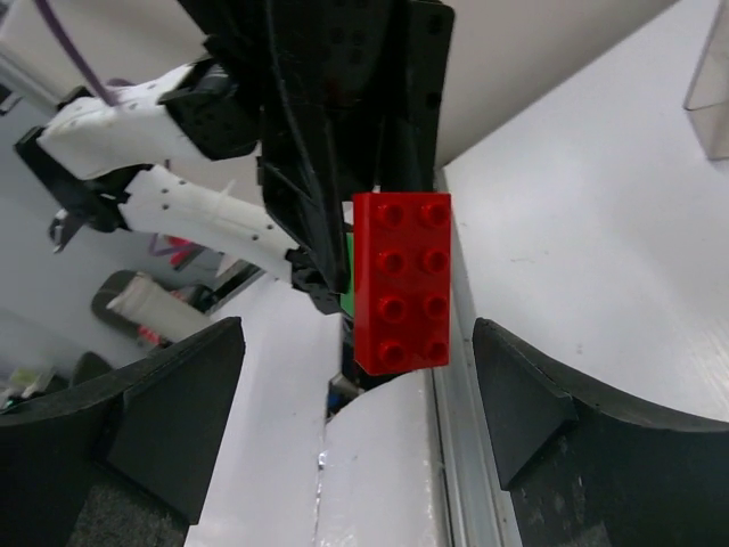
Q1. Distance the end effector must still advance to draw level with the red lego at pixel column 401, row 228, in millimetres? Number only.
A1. 27

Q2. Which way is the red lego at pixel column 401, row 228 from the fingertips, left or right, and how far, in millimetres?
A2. right by 15

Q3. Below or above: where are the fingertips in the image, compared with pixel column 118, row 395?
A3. above

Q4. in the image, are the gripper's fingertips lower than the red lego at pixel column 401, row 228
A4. yes

